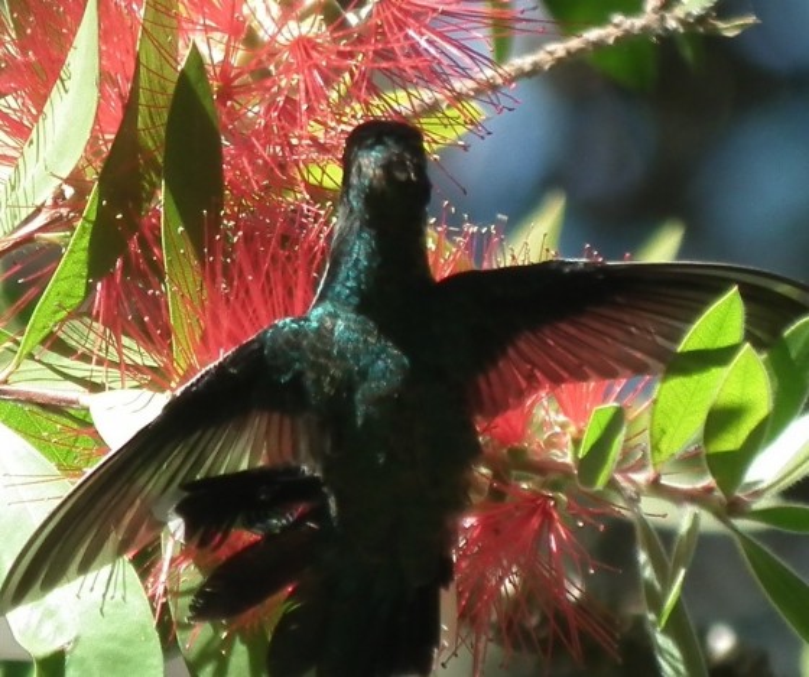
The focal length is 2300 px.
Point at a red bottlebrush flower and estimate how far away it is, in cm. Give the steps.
Location: (526, 575)
Edge pixels: (510, 485), (542, 654)
Apparent size = sqrt((542 - 510)^2 + (654 - 485)^2) = 172 px
True size ≈ 2.7 cm
Distance from the camera = focal length * true size / apparent size = 2300 * 2.7 / 172 = 36.1 cm
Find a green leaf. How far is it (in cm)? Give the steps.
Location: (191, 201)
Edge pixels: (182, 365), (194, 45)
Apparent size = sqrt((194 - 182)^2 + (365 - 45)^2) = 320 px
True size ≈ 4.7 cm
Distance from the camera = focal length * true size / apparent size = 2300 * 4.7 / 320 = 33.8 cm
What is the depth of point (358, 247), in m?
0.34
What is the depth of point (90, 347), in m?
0.36
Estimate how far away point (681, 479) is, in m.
0.33
